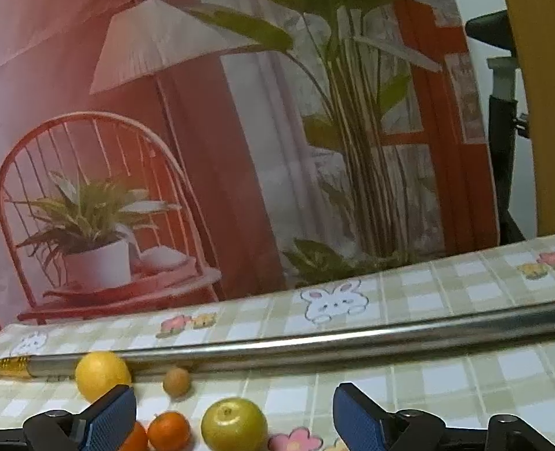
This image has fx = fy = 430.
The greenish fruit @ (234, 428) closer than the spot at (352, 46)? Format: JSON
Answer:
{"answer": true}
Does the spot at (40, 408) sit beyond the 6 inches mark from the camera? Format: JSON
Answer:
{"answer": true}
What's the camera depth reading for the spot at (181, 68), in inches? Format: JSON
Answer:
{"answer_in": 25.2}
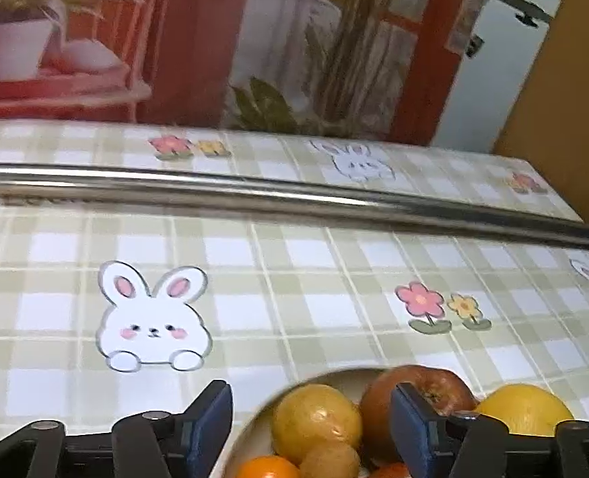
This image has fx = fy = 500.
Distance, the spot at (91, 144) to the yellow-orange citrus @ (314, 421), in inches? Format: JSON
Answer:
{"answer_in": 13.8}
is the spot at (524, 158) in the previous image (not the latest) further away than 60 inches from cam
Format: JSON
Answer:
{"answer": false}
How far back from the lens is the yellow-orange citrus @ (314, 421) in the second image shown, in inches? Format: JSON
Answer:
{"answer_in": 8.7}
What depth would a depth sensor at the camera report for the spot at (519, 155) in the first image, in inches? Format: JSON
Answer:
{"answer_in": 33.7}
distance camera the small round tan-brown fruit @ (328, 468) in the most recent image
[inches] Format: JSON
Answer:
{"answer_in": 7.7}
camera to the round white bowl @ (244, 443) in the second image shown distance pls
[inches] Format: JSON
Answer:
{"answer_in": 8.8}
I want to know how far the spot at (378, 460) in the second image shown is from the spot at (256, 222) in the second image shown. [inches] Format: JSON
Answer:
{"answer_in": 8.9}
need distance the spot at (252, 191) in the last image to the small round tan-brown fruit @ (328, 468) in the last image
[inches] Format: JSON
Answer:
{"answer_in": 9.8}
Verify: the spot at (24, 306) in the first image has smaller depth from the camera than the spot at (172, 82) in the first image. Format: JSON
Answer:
{"answer": false}
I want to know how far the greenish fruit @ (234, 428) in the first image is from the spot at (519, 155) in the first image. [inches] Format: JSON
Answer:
{"answer_in": 34.4}
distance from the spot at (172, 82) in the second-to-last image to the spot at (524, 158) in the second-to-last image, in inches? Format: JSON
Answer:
{"answer_in": 29.2}
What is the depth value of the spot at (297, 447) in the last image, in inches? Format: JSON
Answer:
{"answer_in": 8.4}
